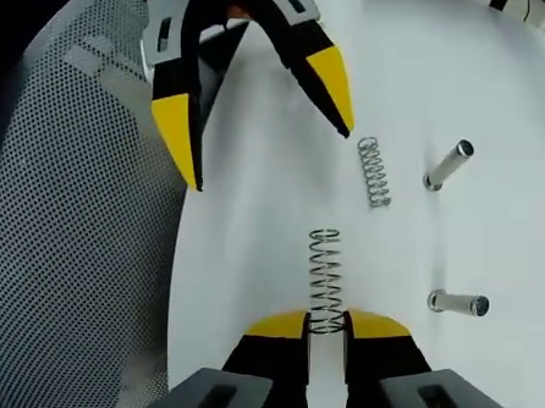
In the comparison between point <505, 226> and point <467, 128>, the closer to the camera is point <505, 226>.
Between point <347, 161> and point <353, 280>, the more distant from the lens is point <347, 161>.
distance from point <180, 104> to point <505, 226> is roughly 245 mm
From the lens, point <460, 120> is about 182 mm away.
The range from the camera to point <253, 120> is 217 mm.
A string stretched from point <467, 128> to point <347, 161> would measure 123 mm.
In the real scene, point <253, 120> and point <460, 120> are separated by 189 mm, point to point.
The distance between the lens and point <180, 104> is 115 mm.
